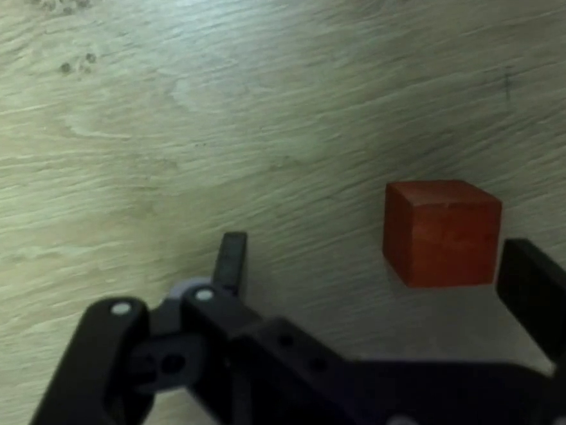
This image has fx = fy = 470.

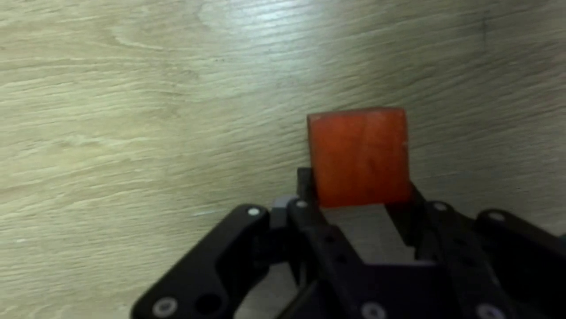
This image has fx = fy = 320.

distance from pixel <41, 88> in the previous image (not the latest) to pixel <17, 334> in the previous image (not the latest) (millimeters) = 122
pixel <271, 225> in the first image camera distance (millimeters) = 231
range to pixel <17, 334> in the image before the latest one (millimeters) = 234
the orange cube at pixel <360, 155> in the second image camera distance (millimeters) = 139
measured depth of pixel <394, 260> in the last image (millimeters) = 205
